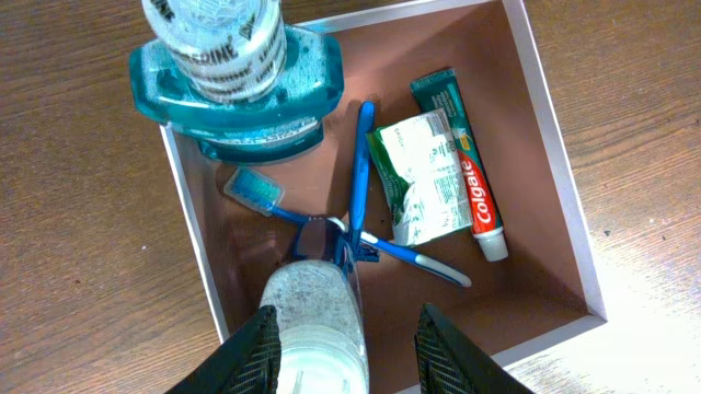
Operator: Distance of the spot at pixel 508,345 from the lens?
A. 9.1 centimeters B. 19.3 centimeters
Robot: B. 19.3 centimeters
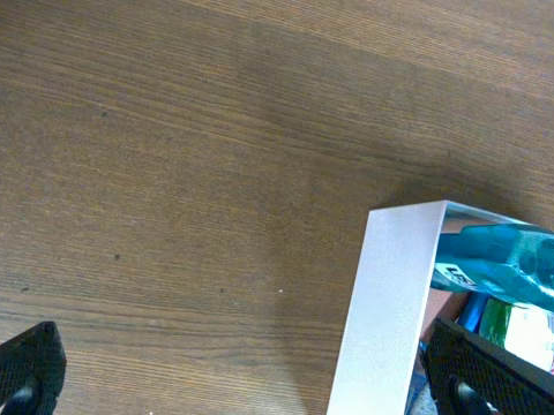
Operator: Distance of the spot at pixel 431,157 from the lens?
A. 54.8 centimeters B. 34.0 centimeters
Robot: B. 34.0 centimeters
